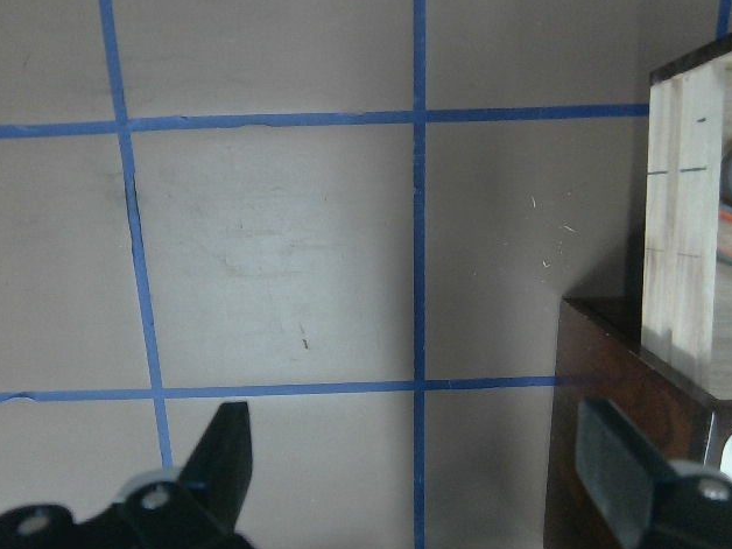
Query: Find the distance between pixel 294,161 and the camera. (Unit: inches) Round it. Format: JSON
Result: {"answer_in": 16}
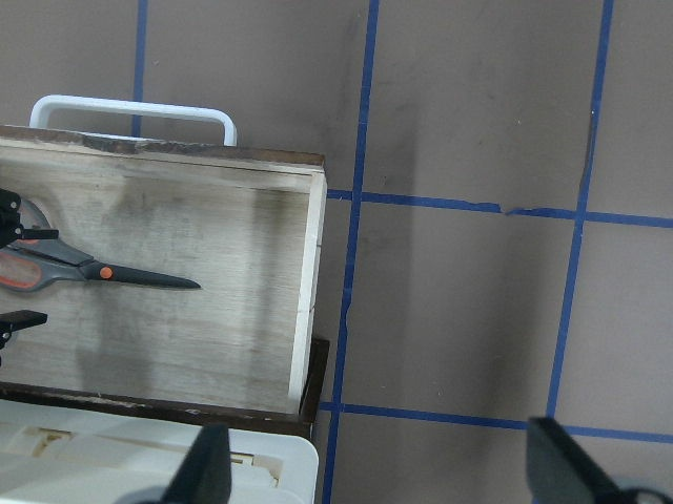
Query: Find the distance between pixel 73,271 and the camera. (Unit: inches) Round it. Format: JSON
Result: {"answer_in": 16}
